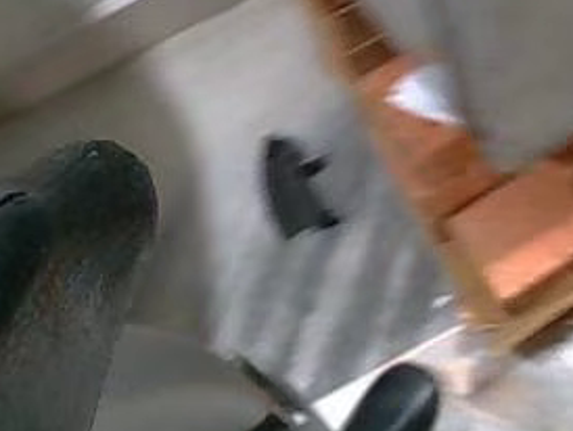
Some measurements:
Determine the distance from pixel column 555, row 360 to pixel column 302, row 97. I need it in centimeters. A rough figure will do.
About 40 centimeters apart.

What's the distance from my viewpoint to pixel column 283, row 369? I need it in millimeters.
856 millimeters or so.

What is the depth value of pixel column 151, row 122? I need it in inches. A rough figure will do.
Somewhere near 40 inches.

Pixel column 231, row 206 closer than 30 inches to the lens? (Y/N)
N

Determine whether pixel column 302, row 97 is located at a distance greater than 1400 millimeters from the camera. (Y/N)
N

